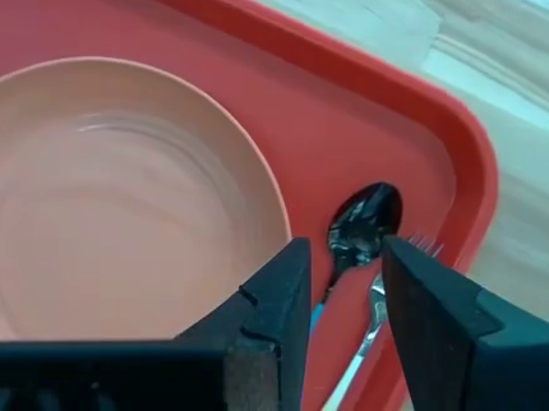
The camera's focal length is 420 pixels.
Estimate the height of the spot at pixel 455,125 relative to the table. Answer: Its height is 1.8 cm.
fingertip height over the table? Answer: I'd estimate 18.2 cm.
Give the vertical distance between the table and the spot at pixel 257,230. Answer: It's 1.7 cm up.
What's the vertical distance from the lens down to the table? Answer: It's 29.1 cm up.
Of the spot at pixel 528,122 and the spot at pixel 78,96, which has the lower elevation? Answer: It's the spot at pixel 528,122.
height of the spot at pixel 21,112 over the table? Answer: It's 2.5 cm up.
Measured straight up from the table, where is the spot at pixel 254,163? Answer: Its height is 3.3 cm.
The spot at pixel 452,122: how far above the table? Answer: Its height is 1.7 cm.
